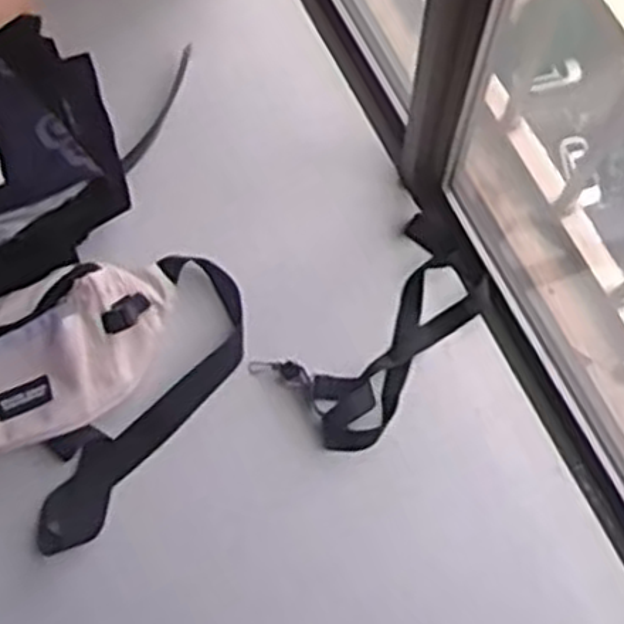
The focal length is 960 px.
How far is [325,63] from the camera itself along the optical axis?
1.09 metres

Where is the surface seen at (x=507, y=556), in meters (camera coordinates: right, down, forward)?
(0.195, 0.244, 0.975)

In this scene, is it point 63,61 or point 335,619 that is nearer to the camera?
point 335,619

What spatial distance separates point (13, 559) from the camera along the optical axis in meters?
0.93

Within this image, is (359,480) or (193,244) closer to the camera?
(359,480)

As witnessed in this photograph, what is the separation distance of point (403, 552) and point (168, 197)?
1.540 ft

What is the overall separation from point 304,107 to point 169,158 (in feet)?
0.55

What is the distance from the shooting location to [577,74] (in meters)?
1.01

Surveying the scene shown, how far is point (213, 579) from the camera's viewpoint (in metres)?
0.94

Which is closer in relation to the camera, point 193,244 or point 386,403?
point 386,403

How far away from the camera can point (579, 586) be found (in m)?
0.96

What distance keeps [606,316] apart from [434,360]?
0.19m

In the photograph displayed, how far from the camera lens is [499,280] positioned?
39.60 inches

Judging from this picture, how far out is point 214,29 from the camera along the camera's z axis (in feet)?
3.62

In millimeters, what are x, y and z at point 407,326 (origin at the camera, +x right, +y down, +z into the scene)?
(100, 15, 1002)

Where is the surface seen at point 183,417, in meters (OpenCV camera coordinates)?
(-0.131, 0.107, 0.984)

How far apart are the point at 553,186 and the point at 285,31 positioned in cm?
35.5

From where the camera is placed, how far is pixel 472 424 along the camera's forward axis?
99.9 centimetres

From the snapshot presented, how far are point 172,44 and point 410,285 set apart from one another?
40.2 centimetres

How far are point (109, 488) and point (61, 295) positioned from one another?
19.8 centimetres

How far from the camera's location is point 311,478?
0.97m
